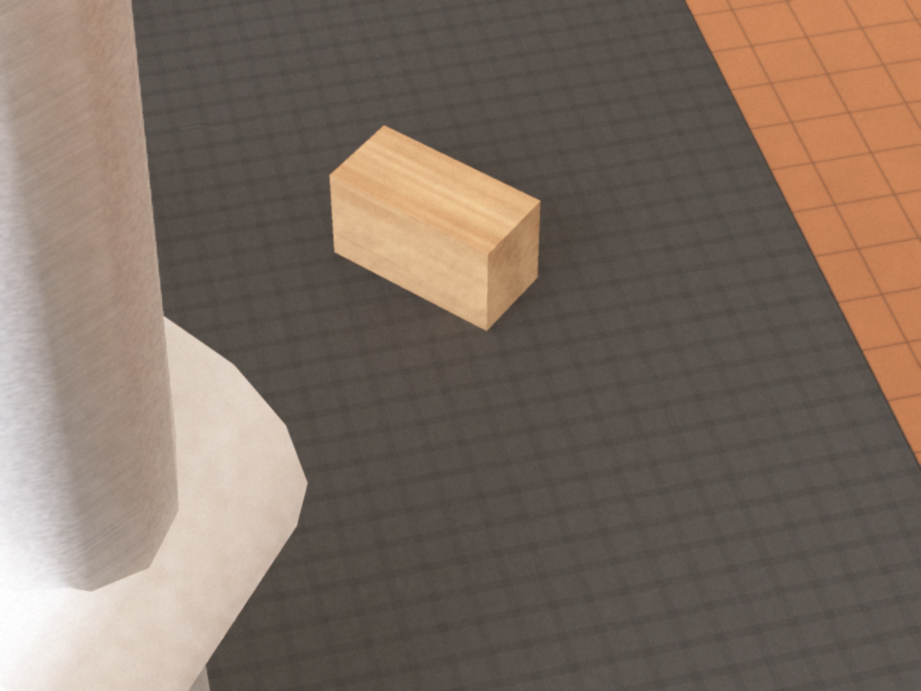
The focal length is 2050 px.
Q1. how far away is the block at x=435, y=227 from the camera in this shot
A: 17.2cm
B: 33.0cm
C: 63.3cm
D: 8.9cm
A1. C: 63.3cm

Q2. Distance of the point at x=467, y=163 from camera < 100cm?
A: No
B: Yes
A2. B: Yes

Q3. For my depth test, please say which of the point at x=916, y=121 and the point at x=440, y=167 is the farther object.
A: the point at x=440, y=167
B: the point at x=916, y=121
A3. B: the point at x=916, y=121

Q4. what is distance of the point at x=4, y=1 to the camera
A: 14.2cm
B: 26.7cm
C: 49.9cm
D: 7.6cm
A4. B: 26.7cm

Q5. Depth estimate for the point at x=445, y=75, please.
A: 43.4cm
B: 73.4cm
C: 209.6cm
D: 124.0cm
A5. B: 73.4cm

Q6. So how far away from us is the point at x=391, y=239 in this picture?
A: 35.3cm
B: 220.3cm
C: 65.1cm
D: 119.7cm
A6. C: 65.1cm

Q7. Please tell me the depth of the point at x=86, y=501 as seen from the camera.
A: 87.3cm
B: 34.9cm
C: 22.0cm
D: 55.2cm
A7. B: 34.9cm

